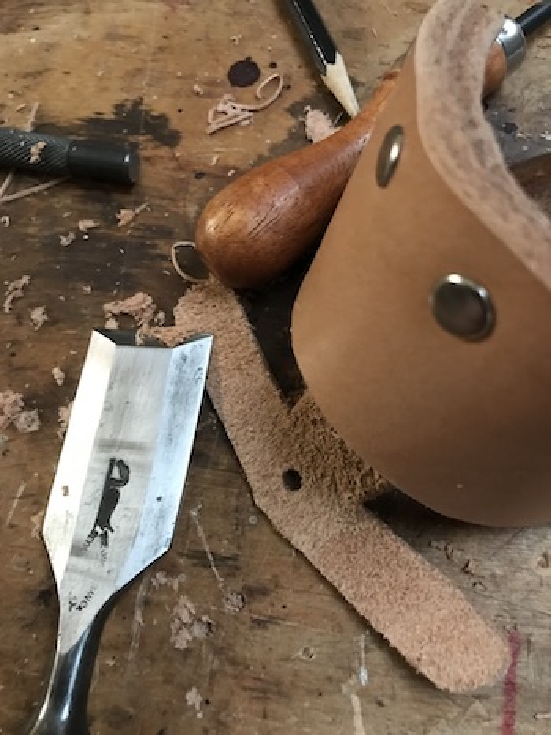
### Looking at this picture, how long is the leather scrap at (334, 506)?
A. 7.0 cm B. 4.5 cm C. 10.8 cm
C. 10.8 cm

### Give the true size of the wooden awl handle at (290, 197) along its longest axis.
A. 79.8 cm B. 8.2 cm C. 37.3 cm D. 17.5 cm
B. 8.2 cm

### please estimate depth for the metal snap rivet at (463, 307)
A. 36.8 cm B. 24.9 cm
B. 24.9 cm

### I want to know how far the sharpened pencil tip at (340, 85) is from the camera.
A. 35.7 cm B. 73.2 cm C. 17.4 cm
A. 35.7 cm

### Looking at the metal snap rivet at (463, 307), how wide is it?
1.3 cm

